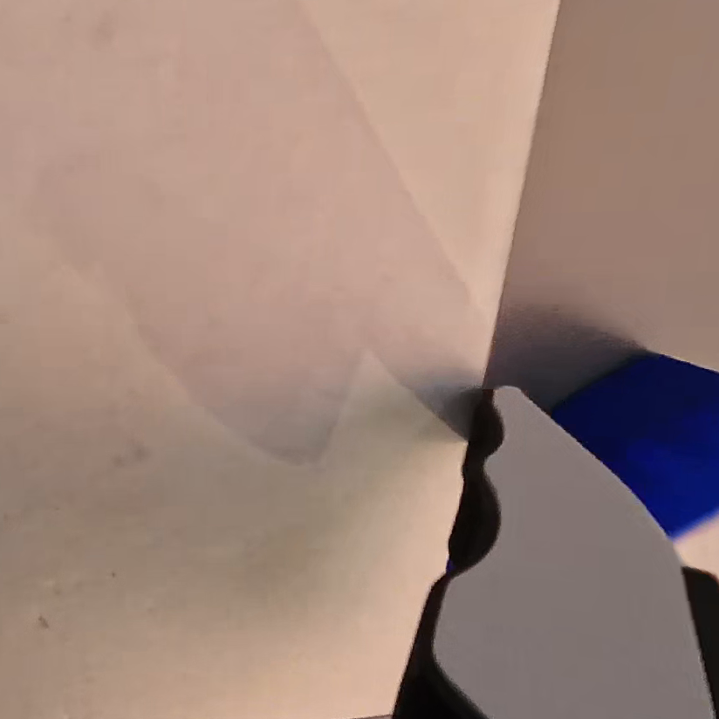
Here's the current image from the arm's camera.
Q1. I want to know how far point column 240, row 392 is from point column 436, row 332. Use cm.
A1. 3.5

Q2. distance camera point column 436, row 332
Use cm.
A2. 12.9

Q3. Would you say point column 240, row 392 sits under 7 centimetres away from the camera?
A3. nope

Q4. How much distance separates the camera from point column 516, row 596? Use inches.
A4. 3.3

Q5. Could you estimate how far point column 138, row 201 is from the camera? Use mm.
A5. 103

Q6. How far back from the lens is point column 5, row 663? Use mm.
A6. 120

